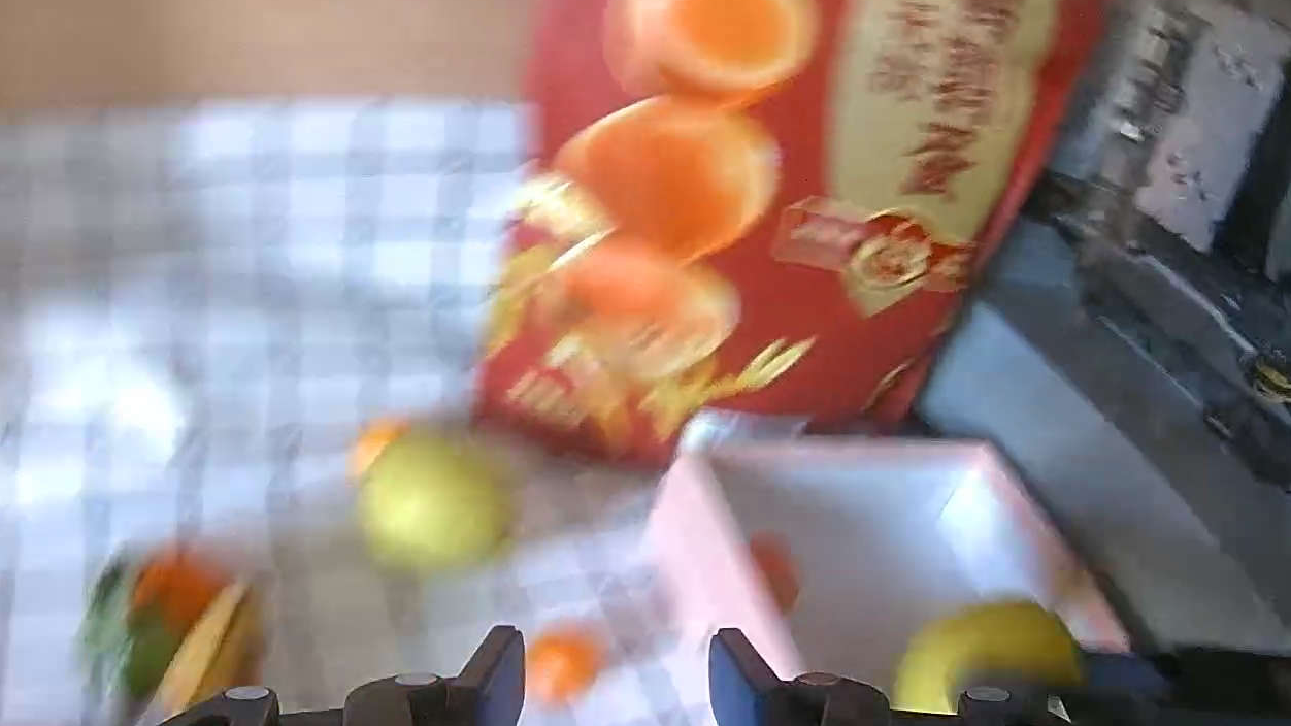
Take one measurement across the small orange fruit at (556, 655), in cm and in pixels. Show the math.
True span ≈ 3.0 cm
Edges: (538, 636), (587, 686)
Span in pixels = √((587 − 538)² + (686 − 636)²) = 70 px
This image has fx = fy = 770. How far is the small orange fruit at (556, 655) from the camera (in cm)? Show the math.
Depth = focal length × true span / span in pixels = 770 × 3.0 / 70 = 33.0 cm
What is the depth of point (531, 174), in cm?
34.1
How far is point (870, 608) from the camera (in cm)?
38.5
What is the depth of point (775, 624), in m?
0.283
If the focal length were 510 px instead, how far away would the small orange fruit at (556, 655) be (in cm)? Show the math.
Depth = focal length × true span / span in pixels = 510 × 3.0 / 70 = 21.9 cm
